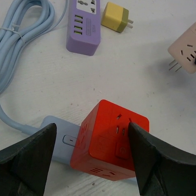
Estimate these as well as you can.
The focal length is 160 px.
(1) Can you tell me the distance from the gripper's fingers to the red cube adapter located at column 109, row 143? No need to be exact.
Solution: 0.02m
